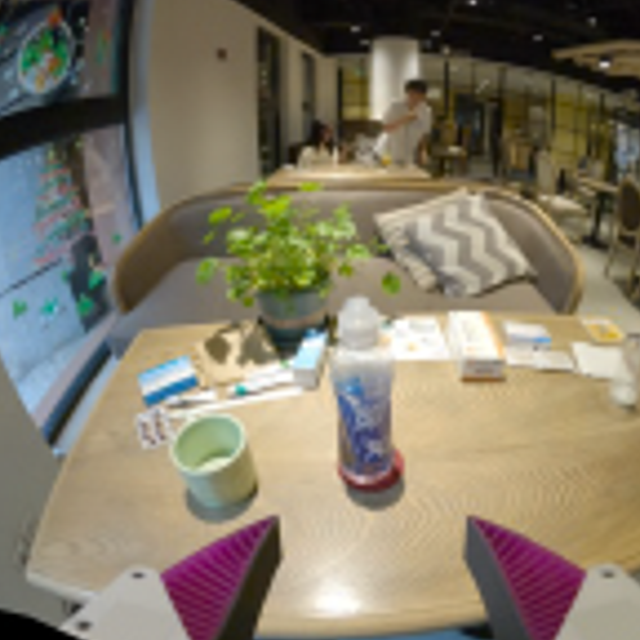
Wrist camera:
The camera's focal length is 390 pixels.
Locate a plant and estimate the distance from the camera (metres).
x=291, y=264, 0.662 m
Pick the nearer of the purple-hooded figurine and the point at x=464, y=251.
no purple-hooded figurine in view
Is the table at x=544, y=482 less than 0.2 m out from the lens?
nope
